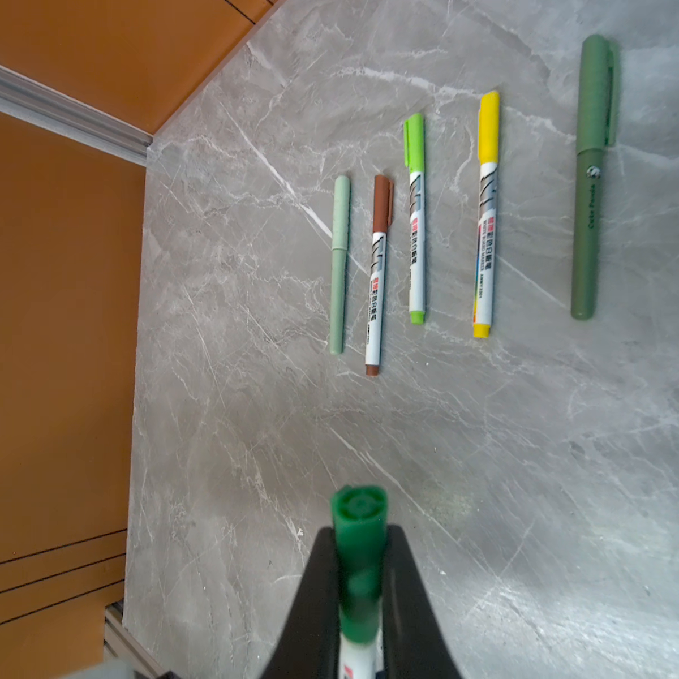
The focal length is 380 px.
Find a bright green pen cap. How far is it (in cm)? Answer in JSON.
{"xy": [414, 125], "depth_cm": 27.5}
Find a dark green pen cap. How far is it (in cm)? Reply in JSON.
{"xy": [357, 505], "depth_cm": 8.8}
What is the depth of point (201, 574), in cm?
42.7
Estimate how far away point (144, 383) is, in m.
0.58
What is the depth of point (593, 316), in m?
0.20
